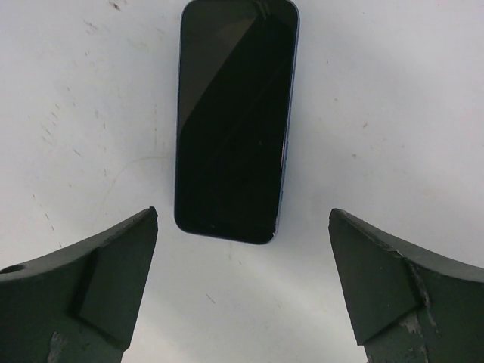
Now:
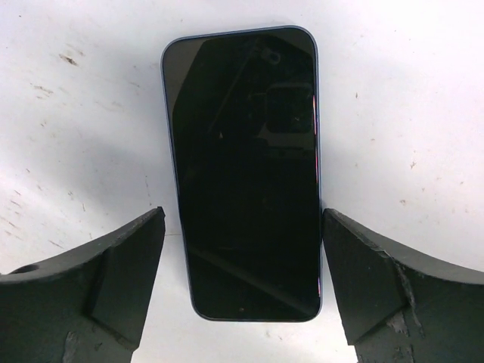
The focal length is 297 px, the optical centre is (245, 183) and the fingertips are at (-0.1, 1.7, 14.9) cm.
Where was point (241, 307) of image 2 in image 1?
[212, 224]
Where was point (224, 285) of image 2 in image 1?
[202, 204]
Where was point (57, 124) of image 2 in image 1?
[96, 55]
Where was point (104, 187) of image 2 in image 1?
[123, 110]
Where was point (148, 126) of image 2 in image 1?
[164, 65]
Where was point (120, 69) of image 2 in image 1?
[151, 17]
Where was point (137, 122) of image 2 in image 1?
[156, 61]
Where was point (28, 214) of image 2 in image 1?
[61, 125]
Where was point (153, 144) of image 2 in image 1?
[165, 81]
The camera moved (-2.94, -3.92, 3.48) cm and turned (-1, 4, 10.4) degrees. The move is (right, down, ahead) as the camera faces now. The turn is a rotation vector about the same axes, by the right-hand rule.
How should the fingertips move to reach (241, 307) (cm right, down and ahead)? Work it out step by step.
In image 1: (212, 224)
Lens distortion: small
Corrected for the turn = (212, 224) rotated by (1, -4, -10.4) degrees = (199, 226)
Parallax in y = 226 - 307 = -81 px
Pixels from centre = 226 - 183 = 43 px
Depth = (focal length * move down - pixels from centre * move ahead) / parallax = (297 * (-3.92) - 43 * 3.48) / (-81) = (-1164.24 - 149.64) / (-81) = -1313.88 / (-81) = 16.2 cm
Right of the camera = (x - centre x) * depth / focal length = (241 - 245) * 16.2 / 297 = -0.2 cm
Down from the camera = (y - centre y) * depth / focal length = (307 - 183) * 16.2 / 297 = 6.8 cm
Offset = (right, down, depth) - fingertips = (-0.2, 6.8, 16.2) - (-0.1, 1.7, 14.9) = (-0.1, 5.1, 1.3) cm
Is that point where the fingertips would close? no
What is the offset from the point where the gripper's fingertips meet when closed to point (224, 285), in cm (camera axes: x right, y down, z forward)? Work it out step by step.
In image 1: (202, 204)
Lens distortion: small
Corrected for the turn = (202, 204) rotated by (1, -4, -10.4) degrees = (185, 208)
Parallax in y = 208 - 285 = -77 px
Pixels from centre = 208 - 183 = 25 px
Depth = (focal length * move down - pixels from centre * move ahead) / parallax = (297 * (-3.92) - 25 * 3.48) / (-77) = (-1164.24 - 87) / (-77) = -1251.24 / (-77) = 16.2 cm
Right of the camera = (x - centre x) * depth / focal length = (224 - 245) * 16.2 / 297 = -1.1 cm
Down from the camera = (y - centre y) * depth / focal length = (285 - 183) * 16.2 / 297 = 5.6 cm
Offset = (right, down, depth) - fingertips = (-1.1, 5.6, 16.2) - (-0.1, 1.7, 14.9) = (-1.0, 3.9, 1.3) cm
Is that point where the fingertips would close? no
